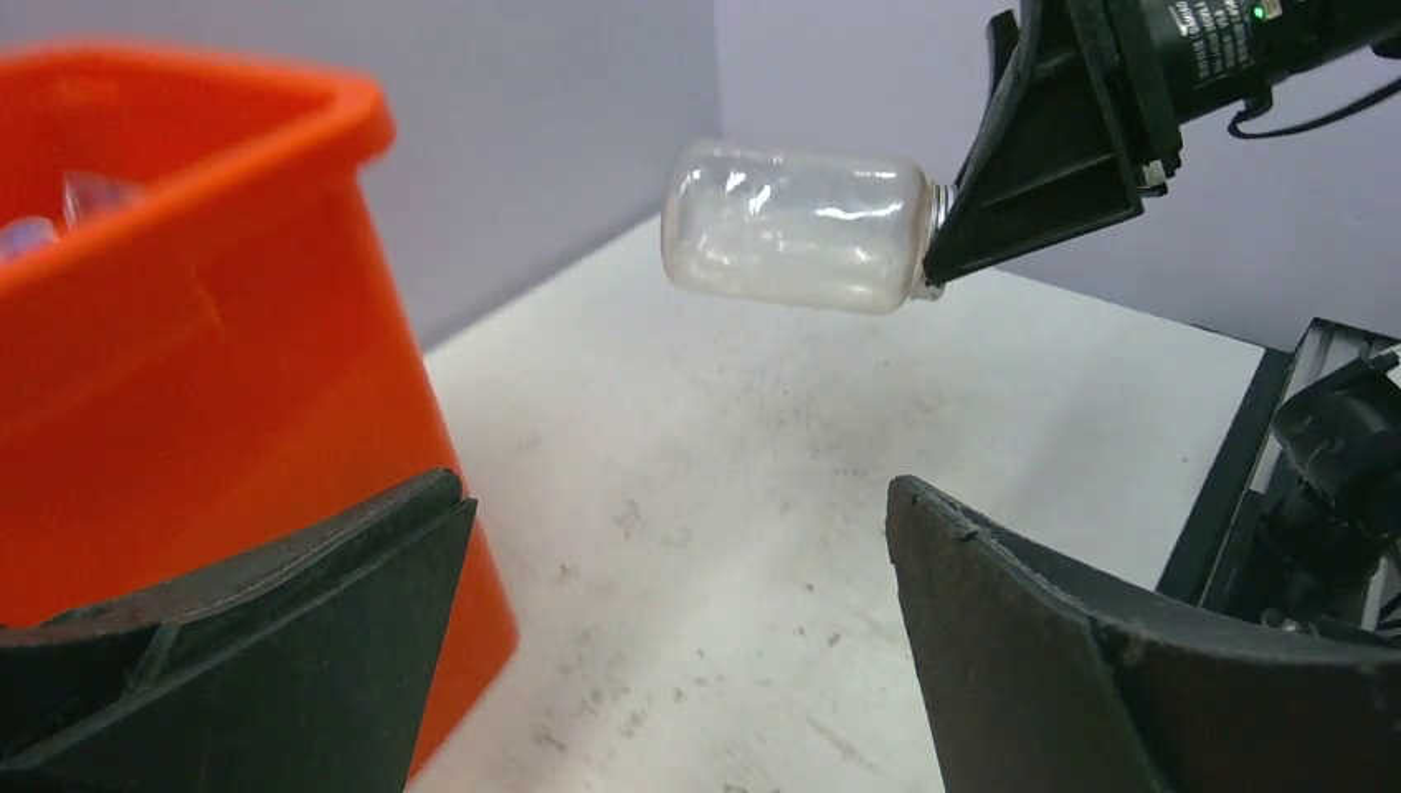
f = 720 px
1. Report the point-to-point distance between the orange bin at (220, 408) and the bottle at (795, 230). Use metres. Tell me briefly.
My estimate is 0.235 metres.
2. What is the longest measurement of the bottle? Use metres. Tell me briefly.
I'd say 0.114 metres.
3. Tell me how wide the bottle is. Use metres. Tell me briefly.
About 0.066 metres, judging by the image.
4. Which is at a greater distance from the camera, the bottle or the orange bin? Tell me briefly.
The farther one is the bottle.
